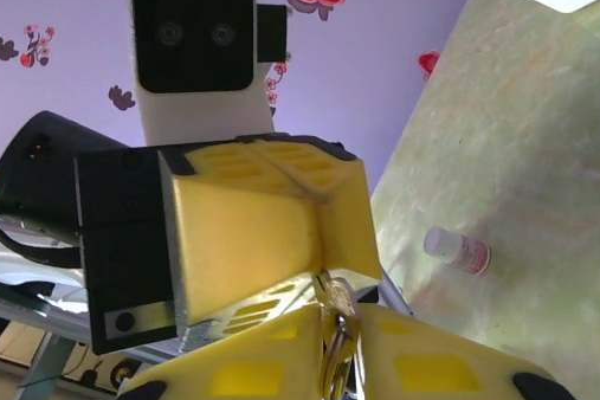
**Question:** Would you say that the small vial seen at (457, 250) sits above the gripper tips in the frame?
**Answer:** Yes

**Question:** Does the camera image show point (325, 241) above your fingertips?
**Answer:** Yes

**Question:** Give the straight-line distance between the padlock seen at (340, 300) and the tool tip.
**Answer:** 1.0 cm

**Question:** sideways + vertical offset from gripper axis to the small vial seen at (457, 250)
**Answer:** Right 10.6 cm, down 17.2 cm

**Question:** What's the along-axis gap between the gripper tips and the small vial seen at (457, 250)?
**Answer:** 25.0 cm

